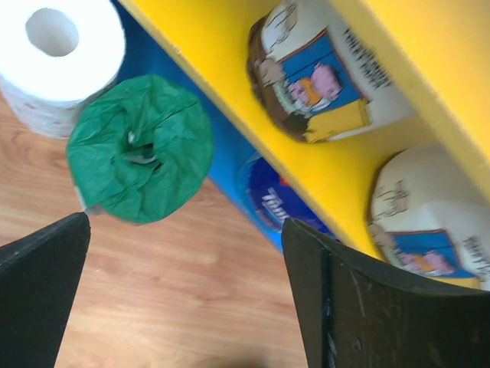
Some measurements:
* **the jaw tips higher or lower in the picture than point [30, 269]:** higher
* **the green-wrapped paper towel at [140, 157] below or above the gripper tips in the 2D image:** above
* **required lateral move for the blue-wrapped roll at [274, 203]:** right
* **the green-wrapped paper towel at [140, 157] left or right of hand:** left
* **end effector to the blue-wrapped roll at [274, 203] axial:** 4.6 inches
